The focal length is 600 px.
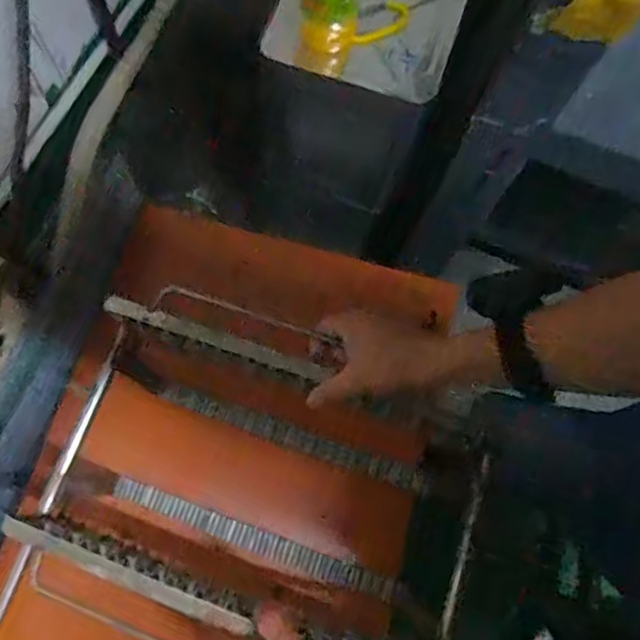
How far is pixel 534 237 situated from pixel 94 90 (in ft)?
3.090

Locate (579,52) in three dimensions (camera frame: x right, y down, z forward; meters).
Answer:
(0.248, -0.260, 0.593)

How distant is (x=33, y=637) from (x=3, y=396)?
27.7cm

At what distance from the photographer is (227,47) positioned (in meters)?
1.011

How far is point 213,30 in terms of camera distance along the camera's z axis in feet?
3.244

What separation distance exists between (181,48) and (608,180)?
74.1 centimetres

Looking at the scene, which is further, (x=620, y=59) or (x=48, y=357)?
(x=48, y=357)

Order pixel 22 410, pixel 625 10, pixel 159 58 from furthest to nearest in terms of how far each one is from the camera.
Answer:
pixel 159 58
pixel 22 410
pixel 625 10

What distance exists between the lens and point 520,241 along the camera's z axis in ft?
2.819

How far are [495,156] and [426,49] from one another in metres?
0.172

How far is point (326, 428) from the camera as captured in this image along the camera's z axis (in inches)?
28.82

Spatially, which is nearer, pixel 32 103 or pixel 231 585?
pixel 231 585

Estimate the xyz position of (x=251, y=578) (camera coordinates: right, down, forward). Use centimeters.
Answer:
(-8.5, 30.8, 74.6)

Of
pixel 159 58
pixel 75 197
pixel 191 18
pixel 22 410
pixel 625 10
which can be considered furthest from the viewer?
pixel 75 197

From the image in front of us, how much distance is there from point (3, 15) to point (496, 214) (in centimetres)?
83.9

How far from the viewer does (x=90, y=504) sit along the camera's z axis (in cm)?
72.9

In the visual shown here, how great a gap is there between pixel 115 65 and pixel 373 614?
1.145 m

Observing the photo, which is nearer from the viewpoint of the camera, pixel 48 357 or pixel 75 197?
pixel 48 357

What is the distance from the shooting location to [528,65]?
2.039ft

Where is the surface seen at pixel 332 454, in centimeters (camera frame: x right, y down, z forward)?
(1.3, 16.5, 77.3)

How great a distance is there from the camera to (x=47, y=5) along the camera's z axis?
1.026 meters

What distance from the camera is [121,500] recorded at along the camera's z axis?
743 mm

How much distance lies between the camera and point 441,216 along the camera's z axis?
0.900 meters
